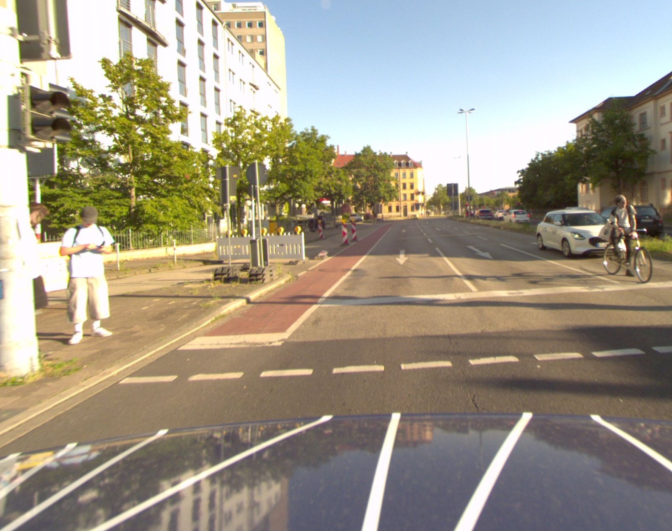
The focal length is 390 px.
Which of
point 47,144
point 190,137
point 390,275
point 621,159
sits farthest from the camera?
point 621,159

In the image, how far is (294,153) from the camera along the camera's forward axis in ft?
104

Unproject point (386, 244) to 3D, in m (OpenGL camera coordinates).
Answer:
(2.92, 1.18, -21.48)

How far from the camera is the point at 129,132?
15573 millimetres

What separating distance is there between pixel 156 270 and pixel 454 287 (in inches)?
446

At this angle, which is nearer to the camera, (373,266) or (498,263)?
(498,263)

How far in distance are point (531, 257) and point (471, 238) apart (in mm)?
9036

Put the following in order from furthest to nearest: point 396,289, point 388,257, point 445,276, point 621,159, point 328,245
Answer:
1. point 621,159
2. point 328,245
3. point 388,257
4. point 445,276
5. point 396,289

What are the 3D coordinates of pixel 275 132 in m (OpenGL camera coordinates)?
(-4.54, 10.56, -30.72)

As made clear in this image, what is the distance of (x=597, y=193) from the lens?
40.9 meters

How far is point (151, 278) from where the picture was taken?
1434 centimetres

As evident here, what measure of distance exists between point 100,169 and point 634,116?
49.9 m

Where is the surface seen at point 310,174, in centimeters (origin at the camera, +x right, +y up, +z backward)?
(-193, 769, -3271)

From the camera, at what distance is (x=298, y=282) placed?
10914 millimetres

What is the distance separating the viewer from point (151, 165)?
18.0m

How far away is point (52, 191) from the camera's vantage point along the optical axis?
16426mm

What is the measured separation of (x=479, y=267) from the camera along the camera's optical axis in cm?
1108

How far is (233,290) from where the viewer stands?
980 centimetres

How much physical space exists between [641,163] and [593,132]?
6569 mm

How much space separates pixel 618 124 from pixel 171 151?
4185 centimetres

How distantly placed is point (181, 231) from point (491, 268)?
584 inches

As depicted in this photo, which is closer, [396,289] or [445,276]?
[396,289]
